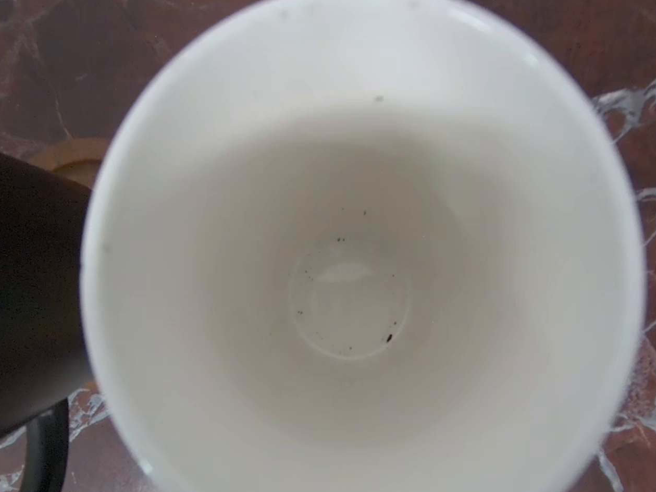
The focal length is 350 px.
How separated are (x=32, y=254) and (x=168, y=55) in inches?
4.90

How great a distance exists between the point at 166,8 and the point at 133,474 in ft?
0.703

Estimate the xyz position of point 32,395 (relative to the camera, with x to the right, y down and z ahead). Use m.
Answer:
(-0.074, 0.035, 0.087)

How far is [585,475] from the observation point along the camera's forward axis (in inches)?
6.28

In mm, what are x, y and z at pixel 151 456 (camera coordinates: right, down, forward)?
(-25, 28, 48)

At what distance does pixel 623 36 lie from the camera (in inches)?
6.38

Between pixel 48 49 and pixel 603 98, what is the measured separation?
26.1 cm

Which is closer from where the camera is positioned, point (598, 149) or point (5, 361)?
point (598, 149)

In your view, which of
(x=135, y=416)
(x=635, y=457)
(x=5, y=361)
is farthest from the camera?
(x=635, y=457)

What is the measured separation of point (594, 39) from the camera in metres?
0.163

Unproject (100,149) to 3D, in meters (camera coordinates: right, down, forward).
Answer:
(-0.105, -0.041, 0.168)

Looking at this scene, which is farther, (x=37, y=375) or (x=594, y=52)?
(x=594, y=52)

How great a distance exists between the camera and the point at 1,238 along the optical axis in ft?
0.257

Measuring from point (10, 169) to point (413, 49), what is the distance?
0.333 feet

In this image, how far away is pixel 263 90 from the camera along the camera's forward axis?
0.066 metres

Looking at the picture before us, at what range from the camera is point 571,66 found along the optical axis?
0.536 ft

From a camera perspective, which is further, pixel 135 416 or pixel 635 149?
pixel 635 149

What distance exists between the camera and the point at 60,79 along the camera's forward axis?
179mm

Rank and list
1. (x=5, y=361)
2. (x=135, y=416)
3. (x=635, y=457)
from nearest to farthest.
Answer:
1. (x=135, y=416)
2. (x=5, y=361)
3. (x=635, y=457)

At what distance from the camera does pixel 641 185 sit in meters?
0.160

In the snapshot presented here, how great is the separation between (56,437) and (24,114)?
146mm

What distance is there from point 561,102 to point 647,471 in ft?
0.646

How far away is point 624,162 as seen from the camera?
16.1cm
